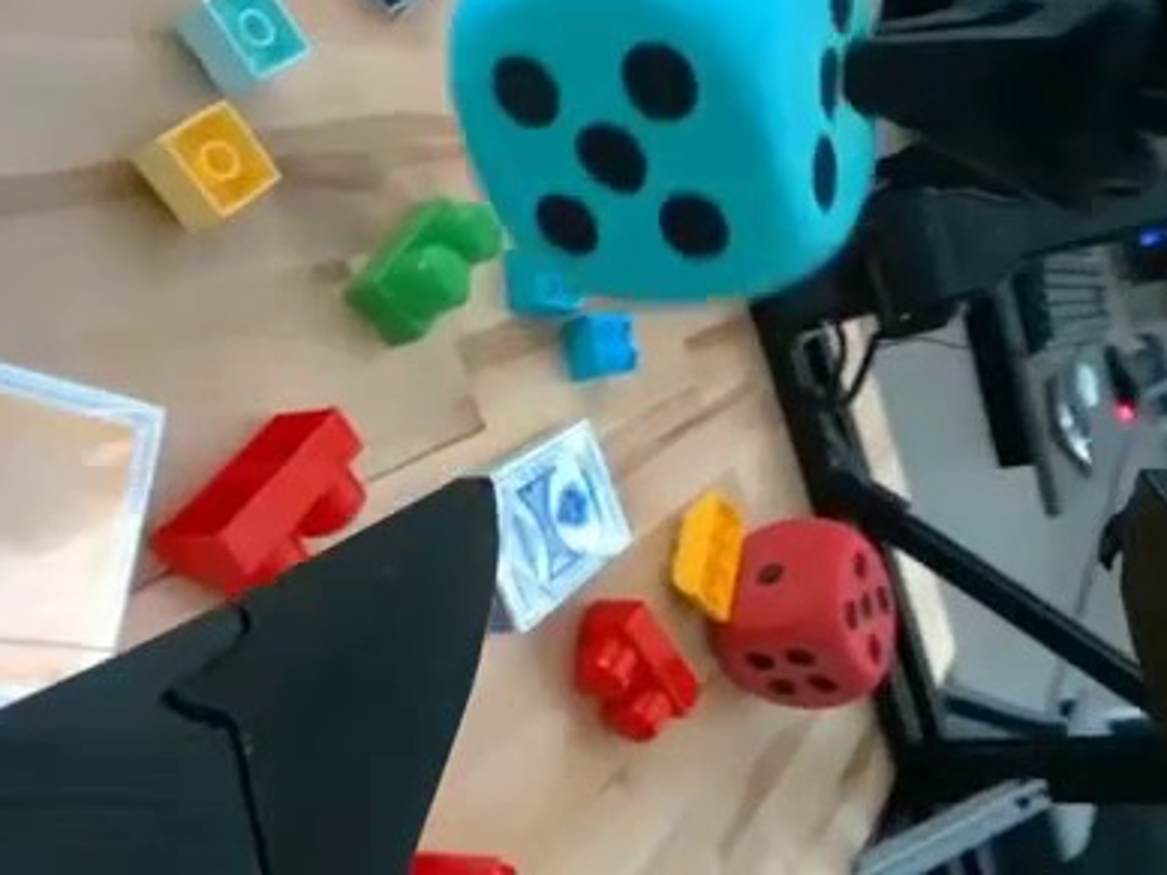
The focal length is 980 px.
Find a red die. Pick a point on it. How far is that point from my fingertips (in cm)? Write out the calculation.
Where the fingertips would meet: pixel (805, 513), depth ≈ 11.0 cm
Red die: pixel (804, 644), depth ≈ 52.0 cm
Ahead = object depth − fingertip depth = 52.0 − 11.0 = 41.0 cm
Right of the fingertips ≈ 3.8 cm
Down from the fingertips ≈ 14.2 cm
Straight-line distance = √(ahead² + right² + down²) = √(41.0² + 3.8² + 14.2²) = 43.6 cm
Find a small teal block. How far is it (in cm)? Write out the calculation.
Pixel: (242, 34)
Opposite edges: (202, 62), (284, 7)
Apparent size = √((284 − 202)² + (62 − 7)²) = 99 px
Physical size ≈ 3.7 cm
Distance = focal length × physical size / apparent size = 980 × 3.7 / 99 = 36.6 cm
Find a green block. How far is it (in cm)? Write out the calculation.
Pixel: (410, 287)
Opposite edges: (395, 235), (465, 301)
Apparent size = √((465 − 395)² + (301 − 235)²) = 96 px
Physical size ≈ 4.0 cm
Distance = focal length × physical size / apparent size = 980 × 4.0 / 96 = 40.8 cm
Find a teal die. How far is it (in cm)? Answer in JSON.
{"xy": [657, 28], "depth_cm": 18.7}
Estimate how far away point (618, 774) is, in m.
0.461
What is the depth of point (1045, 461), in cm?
104.8
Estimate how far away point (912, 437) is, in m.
3.200
